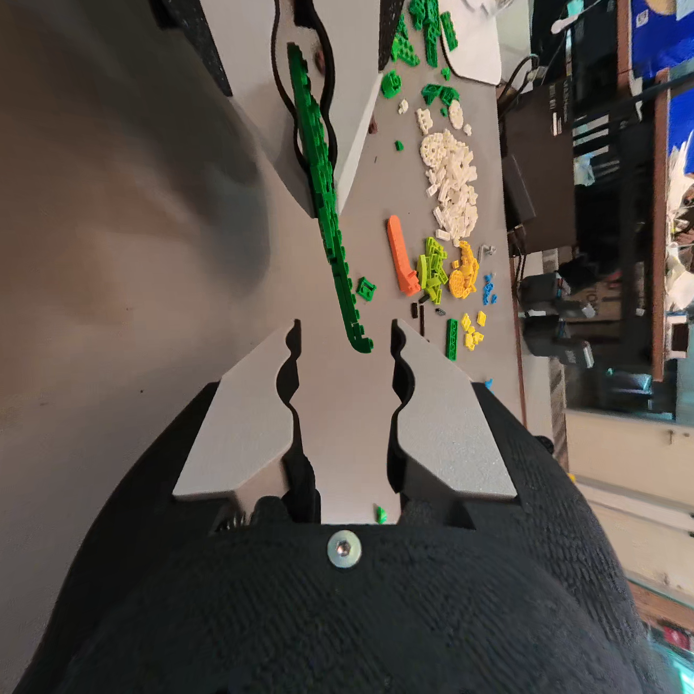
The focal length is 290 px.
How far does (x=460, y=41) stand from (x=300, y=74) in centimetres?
36.2

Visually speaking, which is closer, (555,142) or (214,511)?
(214,511)

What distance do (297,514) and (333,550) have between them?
17.4cm

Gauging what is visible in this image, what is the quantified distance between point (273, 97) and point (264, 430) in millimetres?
130

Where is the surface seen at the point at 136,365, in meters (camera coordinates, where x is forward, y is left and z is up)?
(0.141, 0.102, -0.009)

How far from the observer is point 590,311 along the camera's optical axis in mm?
453

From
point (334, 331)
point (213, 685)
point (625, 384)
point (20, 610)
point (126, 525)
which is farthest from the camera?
point (625, 384)

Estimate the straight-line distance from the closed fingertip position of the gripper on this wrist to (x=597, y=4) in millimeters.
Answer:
1937

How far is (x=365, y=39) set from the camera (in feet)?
0.361

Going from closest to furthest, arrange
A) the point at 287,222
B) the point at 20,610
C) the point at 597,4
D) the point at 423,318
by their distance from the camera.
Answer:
the point at 20,610 < the point at 287,222 < the point at 423,318 < the point at 597,4

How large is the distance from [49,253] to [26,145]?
42 mm

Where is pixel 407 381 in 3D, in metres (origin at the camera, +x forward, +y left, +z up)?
(0.098, -0.020, -0.012)

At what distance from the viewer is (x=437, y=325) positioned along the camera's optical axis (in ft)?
1.063

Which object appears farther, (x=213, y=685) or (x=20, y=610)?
(x=20, y=610)

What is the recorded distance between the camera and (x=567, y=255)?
1.743 meters

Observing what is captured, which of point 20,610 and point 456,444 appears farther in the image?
point 20,610

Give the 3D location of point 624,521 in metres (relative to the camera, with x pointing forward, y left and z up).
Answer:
(3.540, -3.373, -2.125)

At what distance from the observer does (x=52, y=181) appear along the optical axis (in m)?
0.121

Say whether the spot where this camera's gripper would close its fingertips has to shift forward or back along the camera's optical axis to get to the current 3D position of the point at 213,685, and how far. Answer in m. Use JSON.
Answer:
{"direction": "back", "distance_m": 0.116}

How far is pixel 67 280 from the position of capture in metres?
0.125

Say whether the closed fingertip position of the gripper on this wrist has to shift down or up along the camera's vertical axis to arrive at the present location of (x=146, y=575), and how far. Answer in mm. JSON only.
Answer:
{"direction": "down", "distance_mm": 53}

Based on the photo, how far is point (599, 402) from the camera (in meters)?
3.445

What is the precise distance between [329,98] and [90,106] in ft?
0.348

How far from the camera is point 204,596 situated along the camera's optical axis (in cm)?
4.5

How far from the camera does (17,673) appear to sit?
11.6cm

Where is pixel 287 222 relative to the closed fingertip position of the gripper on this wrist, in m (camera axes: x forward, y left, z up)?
(0.043, 0.039, 0.070)

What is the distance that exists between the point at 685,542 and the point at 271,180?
528.6 centimetres
